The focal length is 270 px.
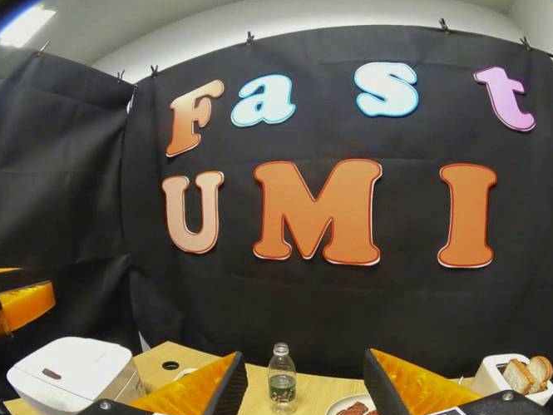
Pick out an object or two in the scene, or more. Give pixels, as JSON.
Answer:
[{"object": "lid", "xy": [51, 373]}]

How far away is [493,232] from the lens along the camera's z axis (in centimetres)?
52.2

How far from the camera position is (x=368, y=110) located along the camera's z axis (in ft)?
2.286

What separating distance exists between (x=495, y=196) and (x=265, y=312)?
0.764 m

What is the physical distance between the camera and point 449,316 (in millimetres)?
539

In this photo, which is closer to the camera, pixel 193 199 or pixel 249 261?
pixel 249 261

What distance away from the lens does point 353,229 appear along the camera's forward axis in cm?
67.8

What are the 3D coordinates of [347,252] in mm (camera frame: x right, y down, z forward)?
(186, 133, 678)

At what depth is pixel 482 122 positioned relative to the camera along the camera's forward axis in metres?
0.557

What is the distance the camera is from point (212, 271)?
33.45 inches

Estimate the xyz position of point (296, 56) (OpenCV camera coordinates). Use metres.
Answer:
(0.055, -0.607, 0.808)

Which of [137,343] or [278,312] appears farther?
[137,343]

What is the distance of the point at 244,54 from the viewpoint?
892mm

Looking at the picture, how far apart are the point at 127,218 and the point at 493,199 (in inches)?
52.53

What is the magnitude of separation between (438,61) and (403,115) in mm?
292

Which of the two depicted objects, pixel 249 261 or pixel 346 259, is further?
pixel 249 261

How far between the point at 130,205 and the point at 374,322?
1073 millimetres

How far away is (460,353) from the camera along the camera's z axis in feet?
1.641
